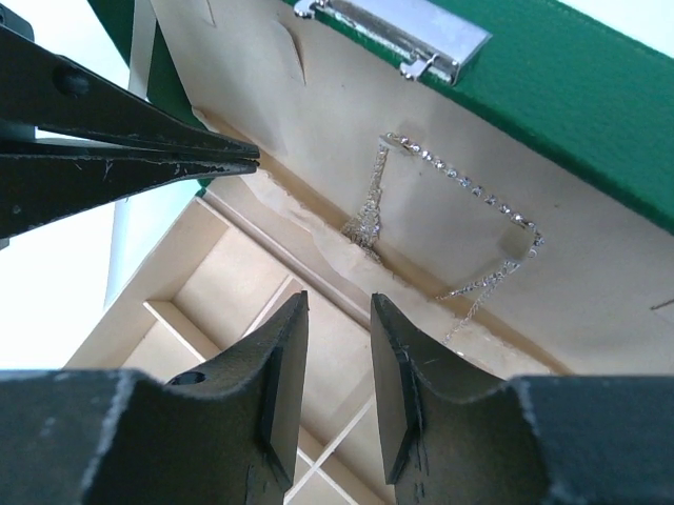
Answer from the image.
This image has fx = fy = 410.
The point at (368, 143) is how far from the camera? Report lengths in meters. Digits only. 0.120
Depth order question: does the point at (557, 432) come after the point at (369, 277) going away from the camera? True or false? False
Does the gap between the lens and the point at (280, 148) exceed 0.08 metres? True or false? True
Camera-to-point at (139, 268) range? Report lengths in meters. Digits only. 0.239
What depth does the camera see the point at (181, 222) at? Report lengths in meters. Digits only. 0.244
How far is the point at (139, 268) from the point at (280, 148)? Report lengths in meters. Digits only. 0.129
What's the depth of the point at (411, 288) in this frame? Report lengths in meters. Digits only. 0.166
